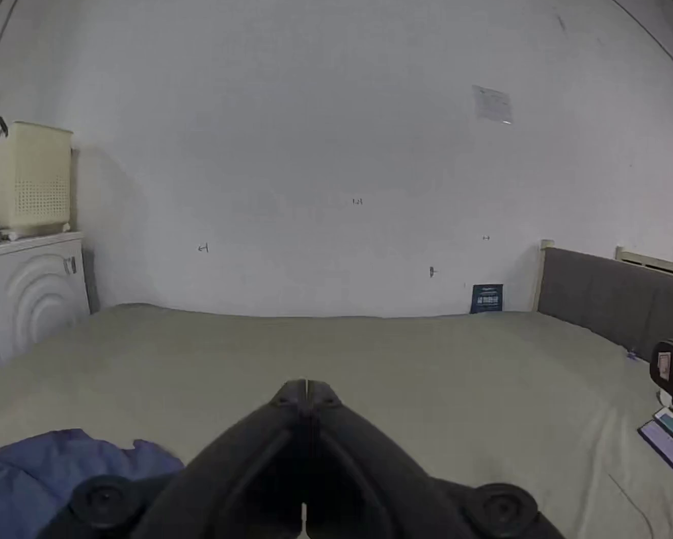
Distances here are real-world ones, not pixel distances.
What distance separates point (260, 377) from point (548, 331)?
1.05 metres

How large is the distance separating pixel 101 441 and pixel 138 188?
1.09 m

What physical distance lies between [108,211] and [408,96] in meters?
1.47

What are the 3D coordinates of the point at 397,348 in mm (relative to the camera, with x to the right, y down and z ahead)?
(193, 246, 872)

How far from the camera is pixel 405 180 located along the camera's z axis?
1.15 m

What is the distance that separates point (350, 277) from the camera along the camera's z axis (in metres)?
1.19

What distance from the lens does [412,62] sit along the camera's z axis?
1057 millimetres

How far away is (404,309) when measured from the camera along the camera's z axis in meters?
1.23

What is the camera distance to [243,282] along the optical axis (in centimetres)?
115.6

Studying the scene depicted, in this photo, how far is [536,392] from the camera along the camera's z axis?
0.58 meters

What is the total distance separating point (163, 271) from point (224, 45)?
3.506 ft

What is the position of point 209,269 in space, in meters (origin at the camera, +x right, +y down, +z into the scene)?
(-0.532, 0.002, 1.138)

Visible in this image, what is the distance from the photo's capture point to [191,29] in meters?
0.93

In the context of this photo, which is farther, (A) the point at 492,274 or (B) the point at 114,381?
(A) the point at 492,274

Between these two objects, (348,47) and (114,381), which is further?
(348,47)

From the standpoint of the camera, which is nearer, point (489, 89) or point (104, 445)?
point (104, 445)

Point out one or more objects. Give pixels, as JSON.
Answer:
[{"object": "blue short-sleeved shirt", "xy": [31, 480]}]

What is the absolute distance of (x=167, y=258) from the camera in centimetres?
111.6
